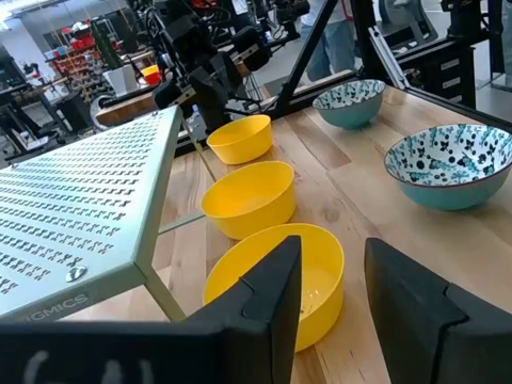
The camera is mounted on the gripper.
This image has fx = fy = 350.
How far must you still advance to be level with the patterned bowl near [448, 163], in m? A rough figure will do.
0.29 m.
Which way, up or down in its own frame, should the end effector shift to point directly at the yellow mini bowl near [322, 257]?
Down.
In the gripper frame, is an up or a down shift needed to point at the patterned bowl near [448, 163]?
Down.
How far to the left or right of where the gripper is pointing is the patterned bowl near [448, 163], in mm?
151 mm right.
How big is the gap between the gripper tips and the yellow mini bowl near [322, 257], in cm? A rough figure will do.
22 cm.
